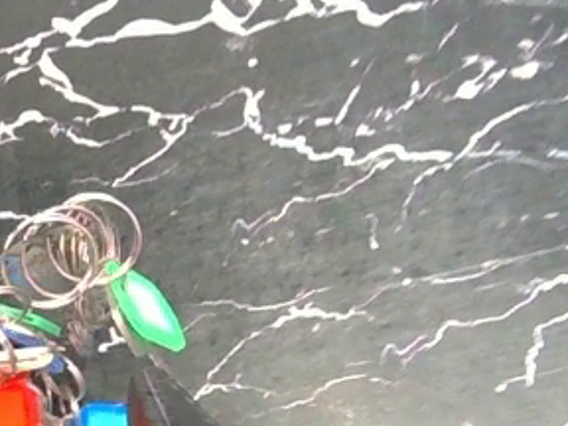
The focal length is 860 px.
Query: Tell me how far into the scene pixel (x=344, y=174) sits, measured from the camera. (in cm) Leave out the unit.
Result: 34.1
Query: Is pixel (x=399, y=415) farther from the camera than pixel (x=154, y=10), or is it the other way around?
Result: pixel (x=154, y=10)
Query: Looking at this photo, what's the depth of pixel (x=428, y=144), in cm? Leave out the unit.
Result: 34.6
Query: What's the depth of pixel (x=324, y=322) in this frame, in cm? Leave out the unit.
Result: 32.0
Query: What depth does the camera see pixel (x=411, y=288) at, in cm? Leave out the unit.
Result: 32.6
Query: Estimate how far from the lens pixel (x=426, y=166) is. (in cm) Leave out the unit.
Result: 34.3
